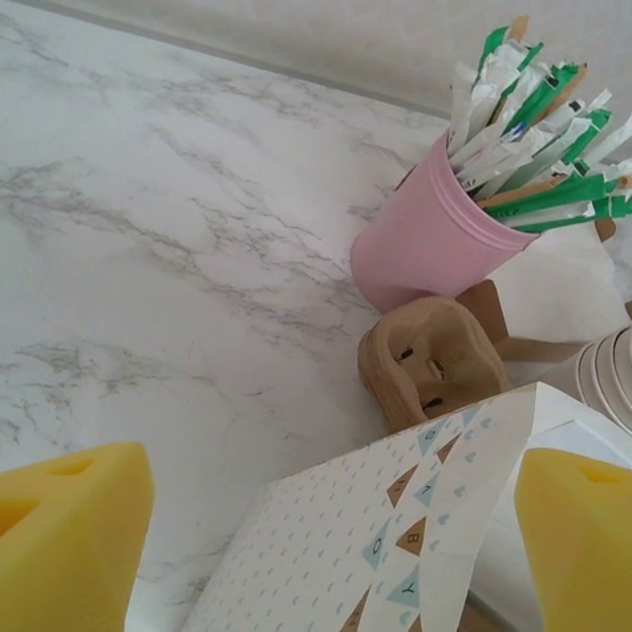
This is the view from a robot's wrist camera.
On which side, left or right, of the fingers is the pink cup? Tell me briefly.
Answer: Right, as far as I can tell.
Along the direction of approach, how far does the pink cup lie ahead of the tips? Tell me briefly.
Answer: Approximately 12.0 in.
